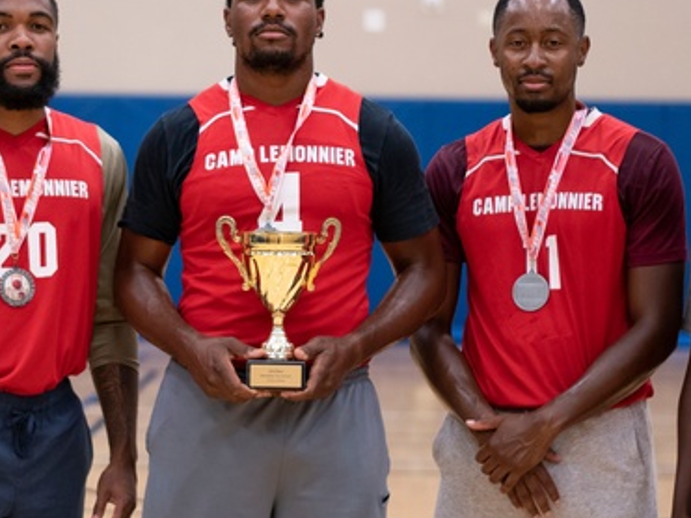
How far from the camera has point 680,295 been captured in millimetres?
3427

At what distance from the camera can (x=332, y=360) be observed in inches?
125

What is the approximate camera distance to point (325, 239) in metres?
3.25

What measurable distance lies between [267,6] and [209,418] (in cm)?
77

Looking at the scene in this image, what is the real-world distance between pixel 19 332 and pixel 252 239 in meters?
0.51

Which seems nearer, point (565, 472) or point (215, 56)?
point (565, 472)

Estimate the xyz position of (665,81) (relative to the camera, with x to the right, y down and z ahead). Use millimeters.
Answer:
(2387, -1333, 13348)

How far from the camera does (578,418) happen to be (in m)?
3.36

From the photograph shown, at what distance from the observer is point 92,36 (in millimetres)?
13329

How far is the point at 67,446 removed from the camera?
335 cm

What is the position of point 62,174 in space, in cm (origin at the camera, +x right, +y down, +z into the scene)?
(-55, -16, 338)

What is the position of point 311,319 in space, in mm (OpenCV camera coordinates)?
(-63, 112, 3285)

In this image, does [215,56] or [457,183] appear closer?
[457,183]

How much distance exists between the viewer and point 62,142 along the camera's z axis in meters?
3.43

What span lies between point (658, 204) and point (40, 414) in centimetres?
125

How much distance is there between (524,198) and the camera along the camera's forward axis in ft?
11.4

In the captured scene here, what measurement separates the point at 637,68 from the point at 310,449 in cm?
1049

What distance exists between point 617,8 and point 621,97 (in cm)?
67

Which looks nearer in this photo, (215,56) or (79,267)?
(79,267)

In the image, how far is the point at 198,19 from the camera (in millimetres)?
13311

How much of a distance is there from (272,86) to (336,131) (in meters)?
0.15
